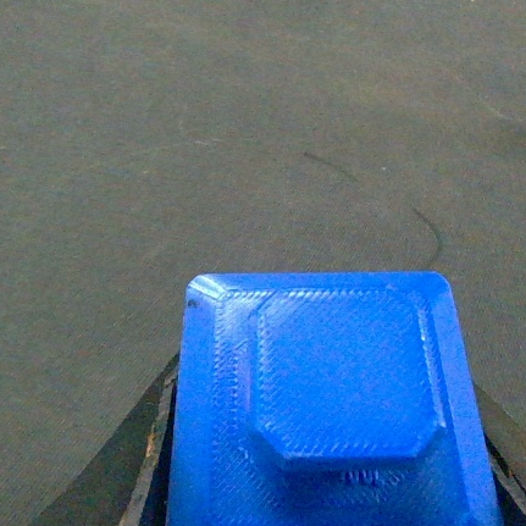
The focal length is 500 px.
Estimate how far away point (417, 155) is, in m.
0.325
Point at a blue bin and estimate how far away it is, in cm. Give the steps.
Position in the image: (327, 424)
Edges: (177, 407), (476, 407)
Span in pixels = 476 - 177 = 299 px
True span ≈ 4.1 cm
Distance = focal length · true span / span in pixels = 500 · 4.1 / 299 = 6.9 cm
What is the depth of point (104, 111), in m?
0.344
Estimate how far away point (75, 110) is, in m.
0.344
